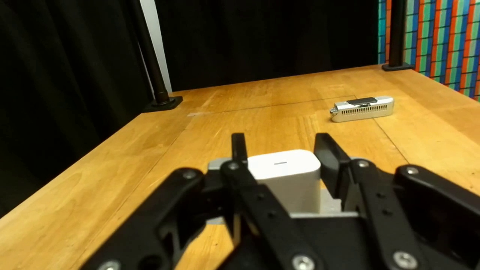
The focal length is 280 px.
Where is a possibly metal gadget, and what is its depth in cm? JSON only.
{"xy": [359, 109], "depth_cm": 40.7}
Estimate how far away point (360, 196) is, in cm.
9.5
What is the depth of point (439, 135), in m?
0.337
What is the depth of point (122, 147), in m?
0.476
